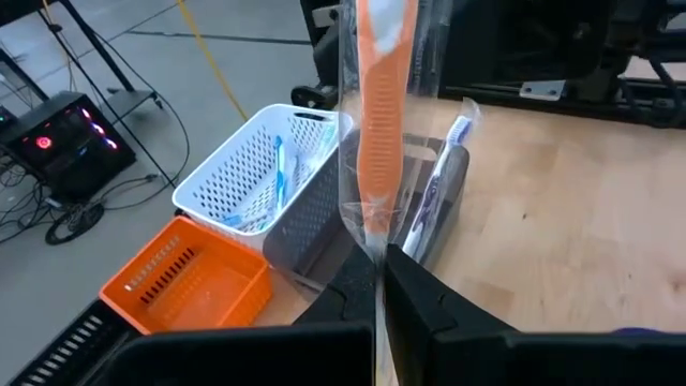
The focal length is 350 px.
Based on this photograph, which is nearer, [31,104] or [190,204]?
[190,204]

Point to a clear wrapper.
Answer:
[375,119]

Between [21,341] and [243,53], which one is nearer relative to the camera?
[21,341]

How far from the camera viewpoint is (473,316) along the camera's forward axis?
0.063 meters

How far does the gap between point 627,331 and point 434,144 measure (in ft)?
0.747

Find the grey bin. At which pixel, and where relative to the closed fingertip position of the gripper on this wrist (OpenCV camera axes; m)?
(450,195), offset (0.091, -0.020, 0.225)

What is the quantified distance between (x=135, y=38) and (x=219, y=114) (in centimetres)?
259.5

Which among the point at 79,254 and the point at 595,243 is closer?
the point at 595,243

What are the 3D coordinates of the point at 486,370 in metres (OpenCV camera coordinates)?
(0.017, 0.021, 0.042)

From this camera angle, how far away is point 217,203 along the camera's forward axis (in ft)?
1.418

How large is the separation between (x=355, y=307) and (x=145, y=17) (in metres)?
5.237

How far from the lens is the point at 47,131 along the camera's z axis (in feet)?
6.053

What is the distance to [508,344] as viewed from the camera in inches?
1.45

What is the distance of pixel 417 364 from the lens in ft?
0.228

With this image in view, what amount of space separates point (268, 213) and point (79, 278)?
170.5 cm

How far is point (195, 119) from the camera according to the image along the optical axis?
237.2 cm

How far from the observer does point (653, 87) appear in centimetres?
42.5

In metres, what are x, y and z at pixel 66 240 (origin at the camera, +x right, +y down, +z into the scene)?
(-1.485, 0.235, 1.829)

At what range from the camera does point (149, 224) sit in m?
1.771
